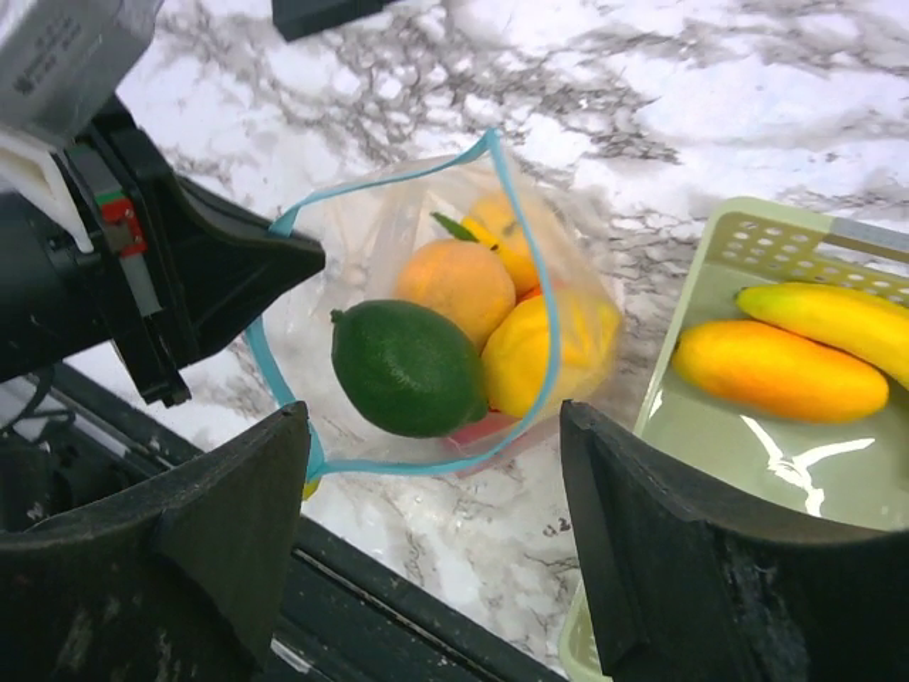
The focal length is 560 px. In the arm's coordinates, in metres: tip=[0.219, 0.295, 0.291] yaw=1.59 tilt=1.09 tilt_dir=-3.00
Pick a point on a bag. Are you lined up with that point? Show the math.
Bag: pixel (575, 326)
Spot straight below the gripper: (541, 446)
Offset right in the image ≈ 0.034 m
Offset up in the image ≈ 0.057 m
Image right, in the arm's axes = (cos(yaw), sin(yaw)) = (cos(1.59), sin(1.59)) = (-0.019, 1.000)
Image up, in the arm's axes = (-sin(yaw), cos(yaw)) = (-1.000, -0.019)
Move = offset right · image right + offset up · image up = 0.034 · (-0.019, 1.000) + 0.057 · (-1.000, -0.019) = (-0.058, 0.033) m
Goal = tip + move = (0.219, 0.295) + (-0.058, 0.033) = (0.161, 0.328) m
Length of the move = √((-0.058)² + 0.033²) = 0.067 m
Lined up (within 0.02 m)? 0.067 ≥ 0.02, so no
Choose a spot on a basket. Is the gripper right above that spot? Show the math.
Basket: pixel (759, 242)
Spot straight below the gripper: (541, 446)
Offset right in the image ≈ 0.149 m
Offset up in the image ≈ 0.122 m
Image right, in the arm's axes = (cos(yaw), sin(yaw)) = (cos(1.59), sin(1.59)) = (-0.019, 1.000)
Image up, in the arm's axes = (-sin(yaw), cos(yaw)) = (-1.000, -0.019)
Move = offset right · image right + offset up · image up = 0.149 · (-0.019, 1.000) + 0.122 · (-1.000, -0.019) = (-0.125, 0.147) m
Goal = tip + move = (0.219, 0.295) + (-0.125, 0.147) = (0.094, 0.442) m
Length of the move = √((-0.125)² + 0.147²) = 0.193 m
Lined up (within 0.02 m)? 0.193 ≥ 0.02, so no
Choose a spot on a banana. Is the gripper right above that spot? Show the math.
Banana: pixel (867, 326)
Spot straight below the gripper: (541, 446)
Offset right in the image ≈ 0.196 m
Offset up in the image ≈ 0.061 m
Image right, in the arm's axes = (cos(yaw), sin(yaw)) = (cos(1.59), sin(1.59)) = (-0.019, 1.000)
Image up, in the arm's axes = (-sin(yaw), cos(yaw)) = (-1.000, -0.019)
Move = offset right · image right + offset up · image up = 0.196 · (-0.019, 1.000) + 0.061 · (-1.000, -0.019) = (-0.065, 0.195) m
Goal = tip + move = (0.219, 0.295) + (-0.065, 0.195) = (0.154, 0.490) m
Length of the move = √((-0.065)² + 0.195²) = 0.206 m
Lined up (within 0.02 m)? 0.206 ≥ 0.02, so no
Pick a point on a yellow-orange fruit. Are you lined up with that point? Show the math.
Yellow-orange fruit: pixel (753, 363)
Spot straight below the gripper: (541, 446)
Offset right in the image ≈ 0.135 m
Offset up in the image ≈ 0.044 m
Image right, in the arm's axes = (cos(yaw), sin(yaw)) = (cos(1.59), sin(1.59)) = (-0.019, 1.000)
Image up, in the arm's axes = (-sin(yaw), cos(yaw)) = (-1.000, -0.019)
Move = offset right · image right + offset up · image up = 0.135 · (-0.019, 1.000) + 0.044 · (-1.000, -0.019) = (-0.047, 0.134) m
Goal = tip + move = (0.219, 0.295) + (-0.047, 0.134) = (0.172, 0.429) m
Length of the move = √((-0.047)² + 0.134²) = 0.142 m
Lined up (within 0.02 m)? 0.142 ≥ 0.02, so no
